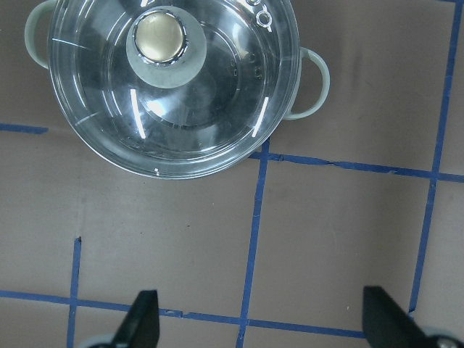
Q: Sideways move to line up with the lid at (x=148, y=99), please. [mm] A rough figure will do.
A: left 116
Q: How far forward, along the gripper's axis, is the lid at (x=148, y=99) from the tips of the jaws in mm? A rough figure will do.
A: 266
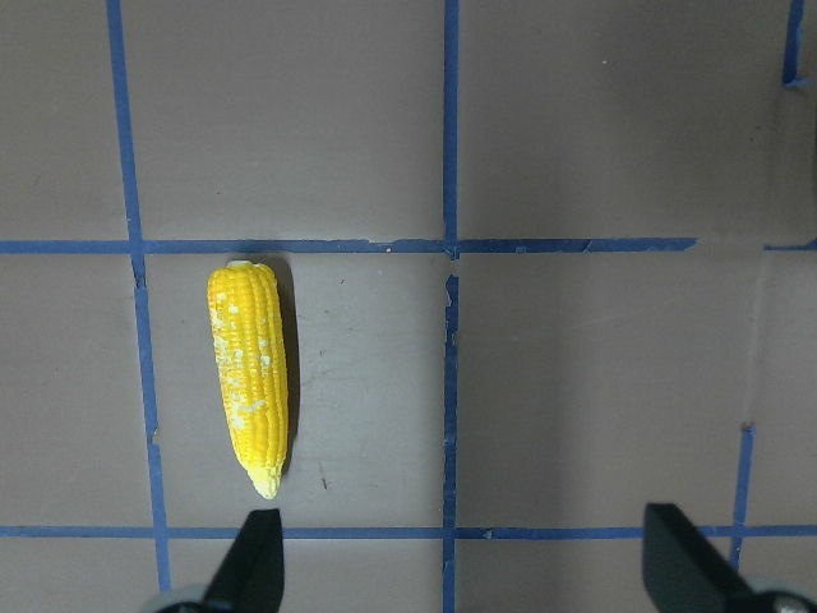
Q: Sideways move to line up with the yellow corn cob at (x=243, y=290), please. [mm] A rough figure will do.
A: left 137
Q: How far forward, along the gripper's axis, is the yellow corn cob from the tips of the jaws in mm? A rough figure will do.
A: 274
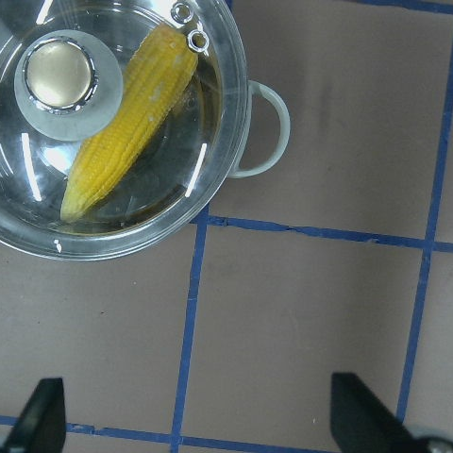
Q: Sideways move to line up with the lid, please. [mm] A rough figure will do.
A: left 64
Q: How far forward, along the gripper's axis, is the yellow corn cob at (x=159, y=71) from the tips of the jaws in mm? A rough figure will do.
A: 210
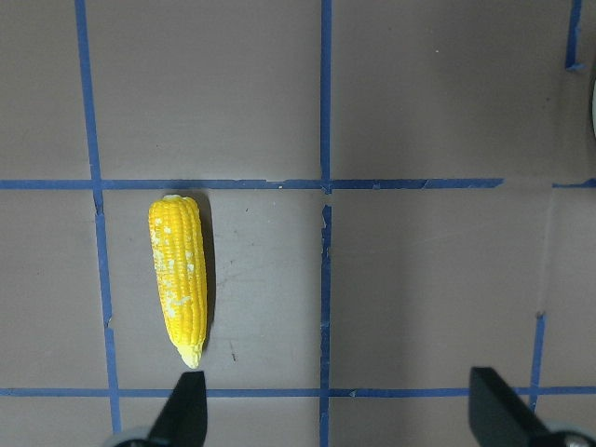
Q: Sideways move to line up with the yellow corn cob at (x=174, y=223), please. [mm] A rough figure will do.
A: left 140
Q: How far forward, along the gripper's axis, is the yellow corn cob from the tips of the jaws in mm? A rough figure will do.
A: 273
